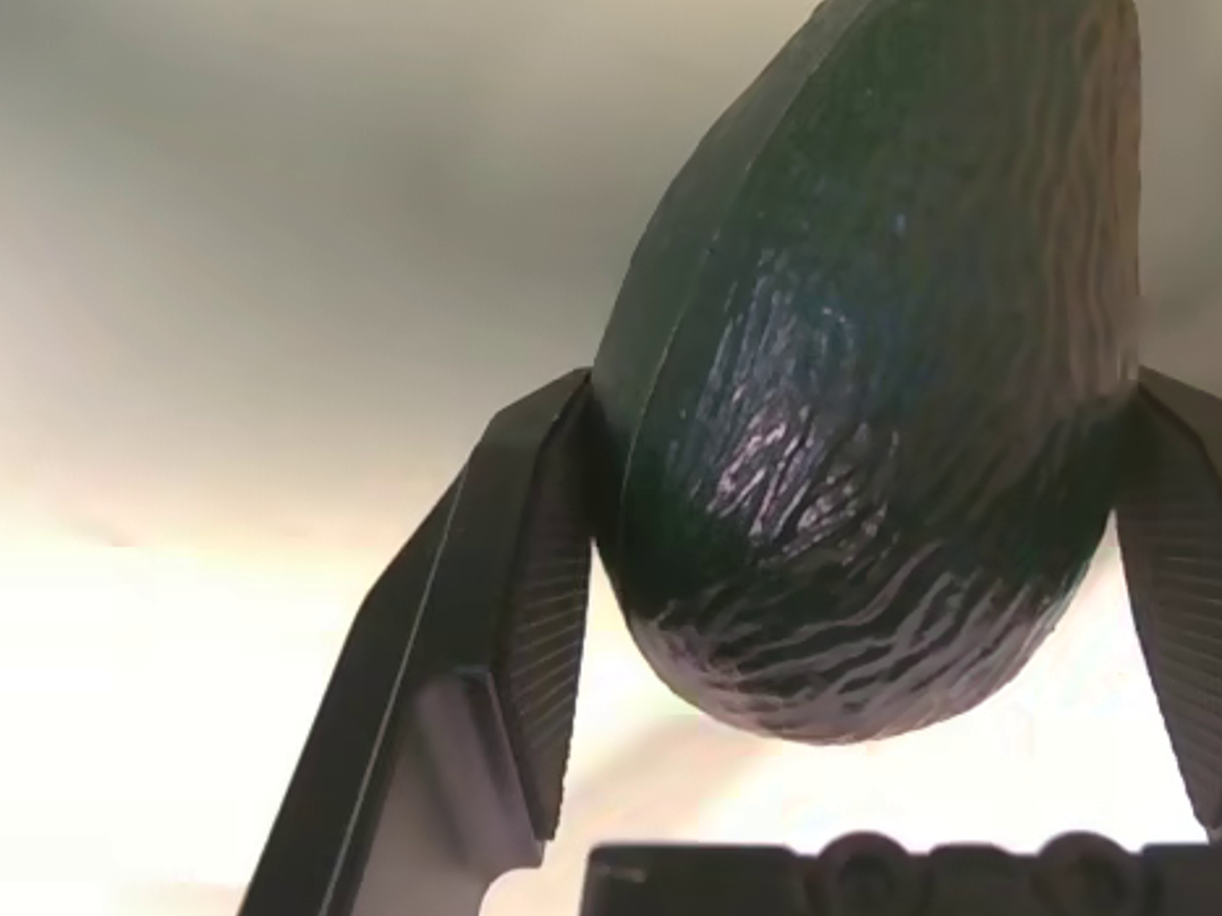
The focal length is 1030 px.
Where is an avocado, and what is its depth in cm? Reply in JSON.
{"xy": [867, 370], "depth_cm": 10.0}
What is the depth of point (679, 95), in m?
0.15
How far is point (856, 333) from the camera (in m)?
0.10
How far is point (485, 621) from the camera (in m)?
0.09
